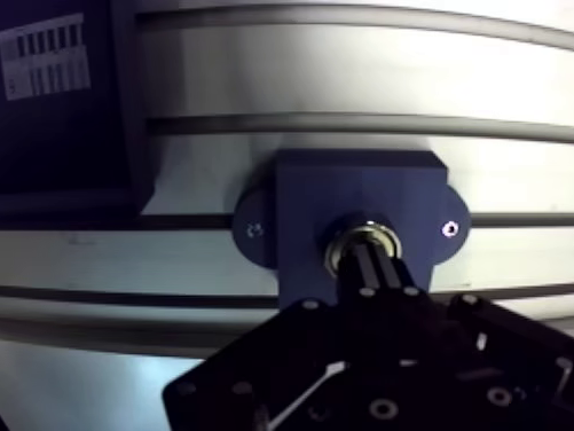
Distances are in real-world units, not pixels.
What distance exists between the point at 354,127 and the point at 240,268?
94mm

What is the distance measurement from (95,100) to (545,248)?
0.254 meters

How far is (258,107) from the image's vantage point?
0.638ft

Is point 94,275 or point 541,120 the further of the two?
point 94,275

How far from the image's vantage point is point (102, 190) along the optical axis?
183mm

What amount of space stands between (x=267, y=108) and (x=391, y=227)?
0.251 feet

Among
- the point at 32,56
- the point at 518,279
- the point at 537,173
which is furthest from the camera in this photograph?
the point at 518,279

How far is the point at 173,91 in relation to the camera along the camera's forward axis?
0.628 feet

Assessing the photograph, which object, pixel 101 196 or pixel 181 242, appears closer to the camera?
pixel 101 196

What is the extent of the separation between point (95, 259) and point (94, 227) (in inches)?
0.81

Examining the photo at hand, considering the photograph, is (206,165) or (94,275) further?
(94,275)

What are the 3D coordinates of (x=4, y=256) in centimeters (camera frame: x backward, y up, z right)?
(-23.2, -2.5, -17.6)

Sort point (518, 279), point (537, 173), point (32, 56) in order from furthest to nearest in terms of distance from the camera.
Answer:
1. point (518, 279)
2. point (537, 173)
3. point (32, 56)

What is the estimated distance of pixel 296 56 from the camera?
18.4 centimetres

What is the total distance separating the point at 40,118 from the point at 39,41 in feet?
0.125

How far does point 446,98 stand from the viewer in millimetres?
190

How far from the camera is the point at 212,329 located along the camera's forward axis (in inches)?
9.88

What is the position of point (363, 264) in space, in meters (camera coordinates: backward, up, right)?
(-0.158, -0.018, 0.028)

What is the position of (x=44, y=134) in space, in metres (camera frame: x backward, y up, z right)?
(-0.191, 0.040, -0.120)

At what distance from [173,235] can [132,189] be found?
0.047 m

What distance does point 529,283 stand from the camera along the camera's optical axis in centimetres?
23.5

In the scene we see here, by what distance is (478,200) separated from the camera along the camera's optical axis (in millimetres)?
213

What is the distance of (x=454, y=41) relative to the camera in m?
0.179
